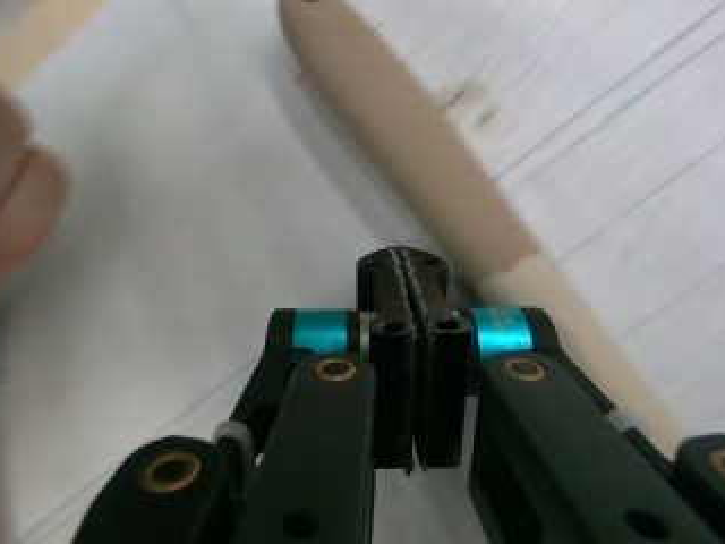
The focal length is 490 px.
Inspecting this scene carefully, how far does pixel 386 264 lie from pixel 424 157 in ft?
0.115

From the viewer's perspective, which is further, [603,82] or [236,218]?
[236,218]

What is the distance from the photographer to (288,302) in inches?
5.04

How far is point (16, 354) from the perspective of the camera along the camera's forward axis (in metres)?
0.160

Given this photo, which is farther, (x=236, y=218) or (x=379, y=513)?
(x=236, y=218)

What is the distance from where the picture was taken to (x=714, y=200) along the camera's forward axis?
0.328ft

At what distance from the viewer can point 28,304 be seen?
0.167 metres

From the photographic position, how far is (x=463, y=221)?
0.098 metres

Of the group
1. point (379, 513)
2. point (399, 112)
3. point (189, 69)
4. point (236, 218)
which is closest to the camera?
point (379, 513)

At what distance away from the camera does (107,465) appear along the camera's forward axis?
0.429 feet

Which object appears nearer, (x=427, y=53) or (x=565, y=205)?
(x=565, y=205)

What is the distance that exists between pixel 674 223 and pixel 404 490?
3.04 inches

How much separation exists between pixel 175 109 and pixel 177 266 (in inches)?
2.53

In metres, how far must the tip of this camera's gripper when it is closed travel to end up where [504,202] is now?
0.035

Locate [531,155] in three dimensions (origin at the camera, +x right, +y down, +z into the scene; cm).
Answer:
(4.0, -2.8, 11.8)

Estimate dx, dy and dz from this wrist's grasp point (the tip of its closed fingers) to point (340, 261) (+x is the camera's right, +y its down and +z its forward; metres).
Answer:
(-0.011, -0.009, 0.014)

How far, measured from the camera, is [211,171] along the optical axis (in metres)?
0.156

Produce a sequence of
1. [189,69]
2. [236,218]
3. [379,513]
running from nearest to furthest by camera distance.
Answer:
[379,513] → [236,218] → [189,69]

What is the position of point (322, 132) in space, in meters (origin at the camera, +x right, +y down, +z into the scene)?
(-0.012, -0.041, 0.145)

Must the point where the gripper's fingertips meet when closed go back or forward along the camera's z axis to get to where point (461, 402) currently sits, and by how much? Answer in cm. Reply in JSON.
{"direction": "back", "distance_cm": 3.7}

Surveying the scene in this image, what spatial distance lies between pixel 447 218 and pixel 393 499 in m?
0.059

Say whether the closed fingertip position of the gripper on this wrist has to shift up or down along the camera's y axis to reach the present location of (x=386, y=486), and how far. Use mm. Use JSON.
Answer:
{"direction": "down", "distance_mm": 38}

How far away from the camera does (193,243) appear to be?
0.485 feet

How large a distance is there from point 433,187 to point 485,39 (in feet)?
0.181

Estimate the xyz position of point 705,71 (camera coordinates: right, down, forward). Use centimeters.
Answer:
(7.6, -4.4, 11.0)

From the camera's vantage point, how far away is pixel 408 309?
0.268 feet

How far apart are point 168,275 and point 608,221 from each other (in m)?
0.119
